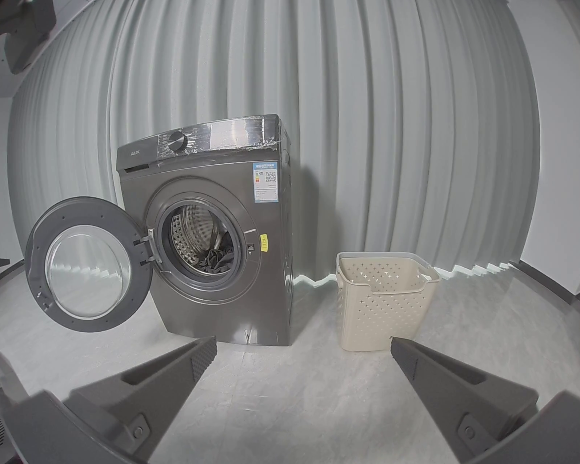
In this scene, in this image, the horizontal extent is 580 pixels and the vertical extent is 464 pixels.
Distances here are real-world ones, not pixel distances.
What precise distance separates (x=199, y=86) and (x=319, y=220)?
107.8 cm

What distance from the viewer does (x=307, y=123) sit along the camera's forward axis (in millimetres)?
943

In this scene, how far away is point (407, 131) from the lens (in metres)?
0.907

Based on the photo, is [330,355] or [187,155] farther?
[330,355]

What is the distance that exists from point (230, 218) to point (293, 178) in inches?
22.61

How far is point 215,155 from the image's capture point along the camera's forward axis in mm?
491

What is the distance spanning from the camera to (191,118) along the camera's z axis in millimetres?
953

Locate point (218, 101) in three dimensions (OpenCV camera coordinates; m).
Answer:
(-0.405, -0.737, 0.910)

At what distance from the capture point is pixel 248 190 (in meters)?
0.521

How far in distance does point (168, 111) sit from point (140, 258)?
94.5 centimetres

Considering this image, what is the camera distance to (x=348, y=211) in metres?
1.094

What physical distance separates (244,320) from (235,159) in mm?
564

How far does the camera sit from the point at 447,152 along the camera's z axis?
901 millimetres

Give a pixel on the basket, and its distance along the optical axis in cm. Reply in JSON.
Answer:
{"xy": [382, 300], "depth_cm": 57.4}

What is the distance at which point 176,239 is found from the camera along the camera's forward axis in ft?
2.255

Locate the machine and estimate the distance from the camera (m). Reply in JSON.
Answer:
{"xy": [204, 235], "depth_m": 0.903}

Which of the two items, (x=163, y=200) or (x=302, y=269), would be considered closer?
(x=163, y=200)

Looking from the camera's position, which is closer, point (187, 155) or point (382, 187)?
point (187, 155)

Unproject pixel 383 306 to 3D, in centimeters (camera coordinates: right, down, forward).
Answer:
(32.5, 25.7, 58.2)
